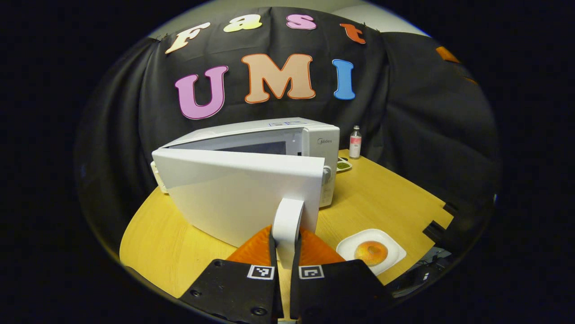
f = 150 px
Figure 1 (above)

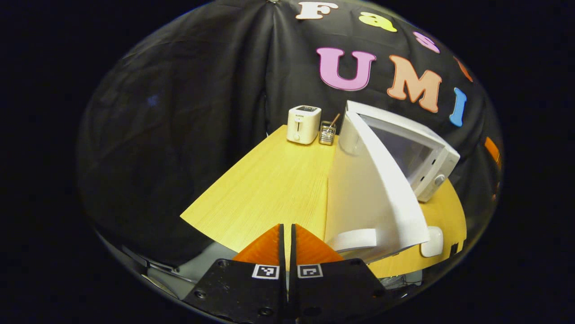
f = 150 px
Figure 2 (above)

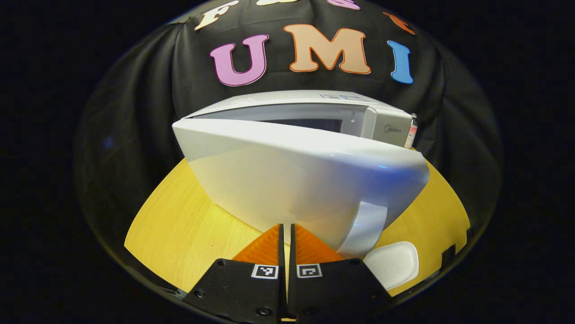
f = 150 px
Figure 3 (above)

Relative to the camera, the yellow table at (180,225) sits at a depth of 26.2 cm.
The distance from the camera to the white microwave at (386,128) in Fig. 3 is 17.0 cm.
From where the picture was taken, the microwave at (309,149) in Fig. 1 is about 28.1 cm away.
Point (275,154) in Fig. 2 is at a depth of 55.3 cm.
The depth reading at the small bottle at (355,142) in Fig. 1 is 62.7 cm.
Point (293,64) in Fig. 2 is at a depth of 61.9 cm.
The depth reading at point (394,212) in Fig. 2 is 7.7 cm.
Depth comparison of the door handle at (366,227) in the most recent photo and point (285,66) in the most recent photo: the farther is point (285,66) in the most recent photo.
